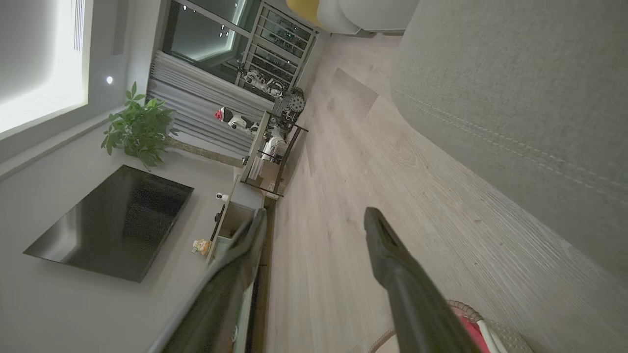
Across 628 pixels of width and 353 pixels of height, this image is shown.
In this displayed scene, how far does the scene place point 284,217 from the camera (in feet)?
7.134

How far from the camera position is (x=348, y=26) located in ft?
5.180

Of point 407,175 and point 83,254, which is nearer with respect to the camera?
point 407,175

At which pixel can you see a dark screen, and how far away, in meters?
(113, 221), 1.942 meters

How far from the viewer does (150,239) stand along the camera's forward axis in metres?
1.954

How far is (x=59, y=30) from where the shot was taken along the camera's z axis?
233.7 cm

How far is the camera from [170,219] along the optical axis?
2.183m

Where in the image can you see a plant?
(140, 129)

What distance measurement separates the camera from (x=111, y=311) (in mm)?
1513

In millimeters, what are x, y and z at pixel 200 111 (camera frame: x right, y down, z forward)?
(-1688, -977, 3645)

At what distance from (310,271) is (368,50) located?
1422 mm

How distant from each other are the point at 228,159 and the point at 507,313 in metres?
2.985

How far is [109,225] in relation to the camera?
1.897m

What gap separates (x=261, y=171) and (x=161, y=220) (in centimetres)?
99.0

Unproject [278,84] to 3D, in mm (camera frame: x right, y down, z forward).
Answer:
(-456, -1213, 3227)

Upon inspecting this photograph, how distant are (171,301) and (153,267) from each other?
317mm

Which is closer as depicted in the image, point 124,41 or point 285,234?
point 285,234

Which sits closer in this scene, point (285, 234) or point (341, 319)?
point (341, 319)

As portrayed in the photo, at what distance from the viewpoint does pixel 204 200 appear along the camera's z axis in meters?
2.631
